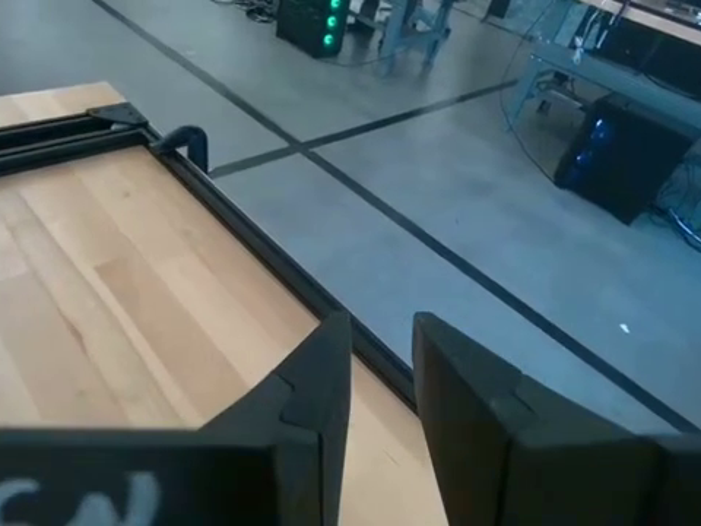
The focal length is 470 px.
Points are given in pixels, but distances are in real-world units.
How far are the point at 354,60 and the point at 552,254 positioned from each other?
7.446 feet

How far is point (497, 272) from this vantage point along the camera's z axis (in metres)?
2.106

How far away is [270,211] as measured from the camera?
2.082 metres

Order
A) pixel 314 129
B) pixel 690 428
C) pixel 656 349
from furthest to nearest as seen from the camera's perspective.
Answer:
pixel 314 129 → pixel 656 349 → pixel 690 428

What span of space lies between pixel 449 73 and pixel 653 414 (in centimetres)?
298.7

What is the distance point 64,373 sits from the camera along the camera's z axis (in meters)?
0.383

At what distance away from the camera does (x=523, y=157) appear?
9.976ft

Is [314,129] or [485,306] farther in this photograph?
[314,129]

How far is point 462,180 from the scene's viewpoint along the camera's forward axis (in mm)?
2658

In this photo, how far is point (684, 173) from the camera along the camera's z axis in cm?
282.7

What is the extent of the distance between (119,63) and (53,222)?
9.287ft

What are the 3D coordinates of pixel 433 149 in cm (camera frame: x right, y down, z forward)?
(48.8, -67.4, 286.6)

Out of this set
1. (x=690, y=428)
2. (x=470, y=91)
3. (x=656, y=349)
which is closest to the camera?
(x=690, y=428)

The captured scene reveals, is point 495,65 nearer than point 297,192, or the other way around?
point 297,192

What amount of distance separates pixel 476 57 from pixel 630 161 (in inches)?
81.42

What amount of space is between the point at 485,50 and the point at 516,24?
1.997ft

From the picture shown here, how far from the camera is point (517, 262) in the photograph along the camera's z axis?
2.195 m

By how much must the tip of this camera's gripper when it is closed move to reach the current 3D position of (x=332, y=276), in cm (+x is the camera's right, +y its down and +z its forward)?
(-7.9, 3.4, 174.1)

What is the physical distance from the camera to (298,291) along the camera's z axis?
0.495 metres

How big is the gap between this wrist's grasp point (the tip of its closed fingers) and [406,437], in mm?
315

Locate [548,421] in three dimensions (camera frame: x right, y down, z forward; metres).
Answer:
(0.026, 0.021, 0.063)

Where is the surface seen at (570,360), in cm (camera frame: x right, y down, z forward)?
(81.0, 35.9, 179.1)

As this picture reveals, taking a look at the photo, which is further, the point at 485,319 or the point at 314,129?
the point at 314,129

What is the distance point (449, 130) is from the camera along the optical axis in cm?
310.3

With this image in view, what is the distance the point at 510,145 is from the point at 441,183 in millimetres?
848

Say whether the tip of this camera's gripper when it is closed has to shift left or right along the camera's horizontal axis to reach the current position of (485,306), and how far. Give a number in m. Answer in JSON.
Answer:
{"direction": "right", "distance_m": 0.528}

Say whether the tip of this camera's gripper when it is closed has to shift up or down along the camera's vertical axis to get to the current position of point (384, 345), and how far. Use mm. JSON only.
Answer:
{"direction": "down", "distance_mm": 59}
